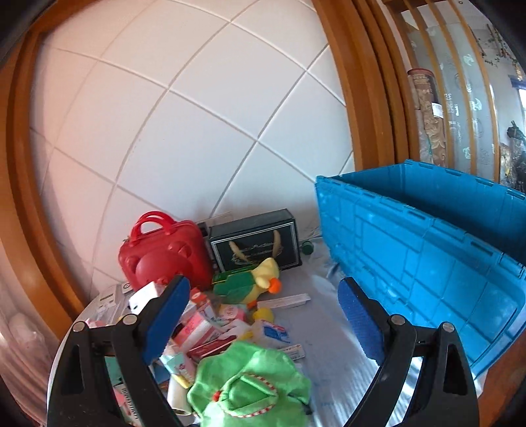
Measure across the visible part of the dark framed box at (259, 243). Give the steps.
Real span ≈ 27.2 cm
Edge pixels: (213, 253), (297, 236)
Span in the image = sqrt((297 - 213)^2 + (253 - 236)^2) = 86 px
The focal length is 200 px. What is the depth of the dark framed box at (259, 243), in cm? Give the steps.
Depth = focal length * real span / span in the image = 200 * 27.2 / 86 = 63.3 cm
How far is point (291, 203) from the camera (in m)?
0.878
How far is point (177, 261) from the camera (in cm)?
54.9
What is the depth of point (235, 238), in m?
0.608
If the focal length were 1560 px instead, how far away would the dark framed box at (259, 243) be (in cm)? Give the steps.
Depth = focal length * real span / span in the image = 1560 * 27.2 / 86 = 493.4 cm
